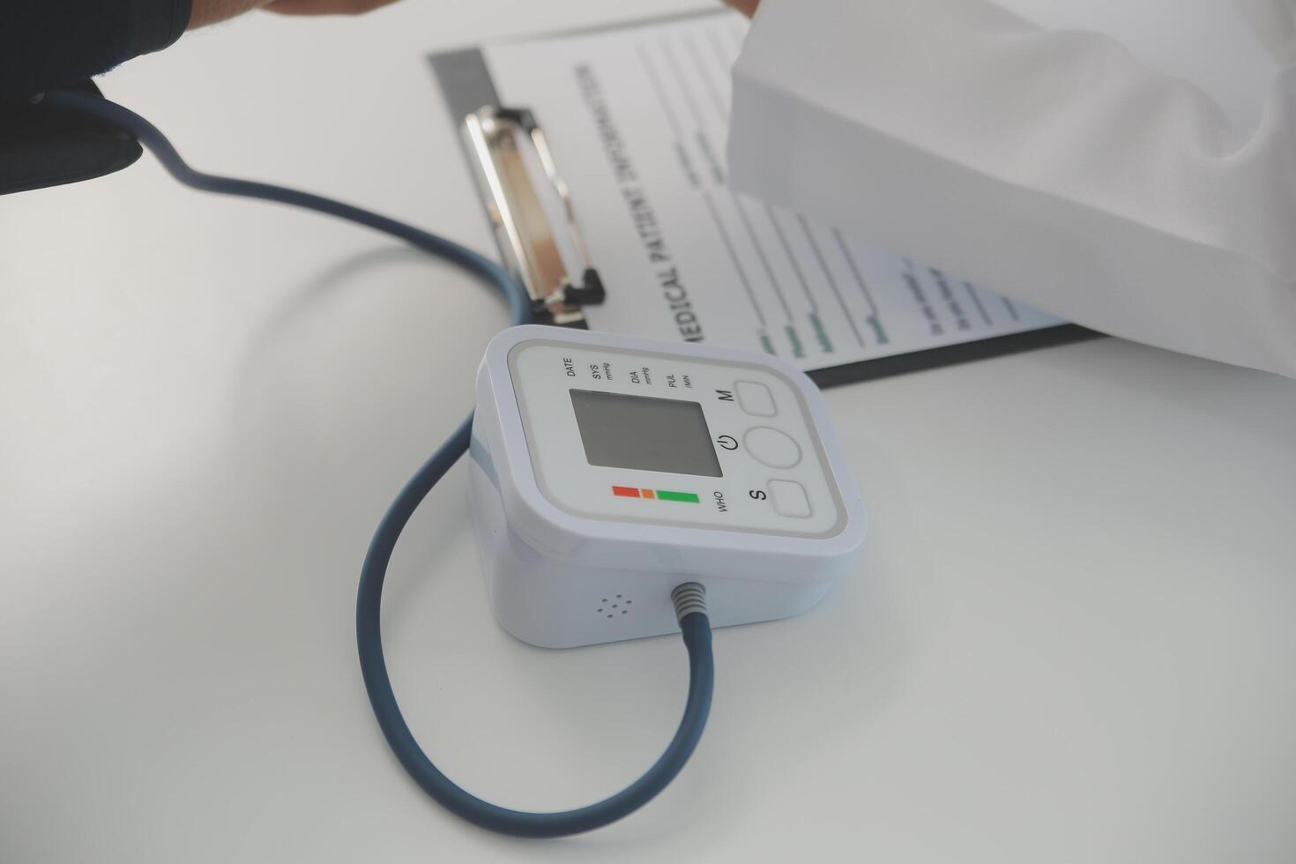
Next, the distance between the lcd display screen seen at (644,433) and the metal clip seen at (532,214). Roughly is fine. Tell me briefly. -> Approximately 154mm.
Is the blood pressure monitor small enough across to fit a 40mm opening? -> No
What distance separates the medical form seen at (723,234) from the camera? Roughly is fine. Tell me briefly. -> Maybe 623mm.
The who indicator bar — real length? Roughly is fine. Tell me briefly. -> Roughly 26mm.
